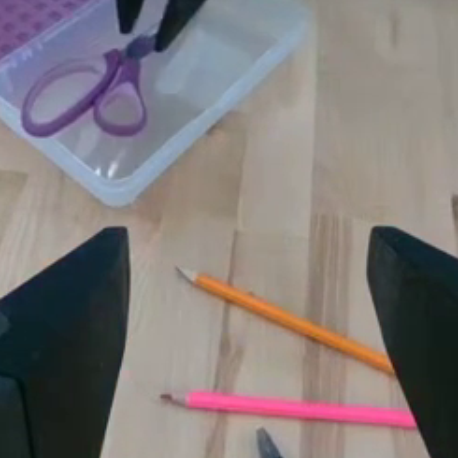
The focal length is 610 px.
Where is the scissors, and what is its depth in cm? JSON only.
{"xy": [103, 77], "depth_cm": 44.0}
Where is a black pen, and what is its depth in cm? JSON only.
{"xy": [270, 455], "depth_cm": 30.0}
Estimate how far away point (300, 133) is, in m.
0.43
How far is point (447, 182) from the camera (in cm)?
41.1
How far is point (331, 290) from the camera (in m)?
0.36
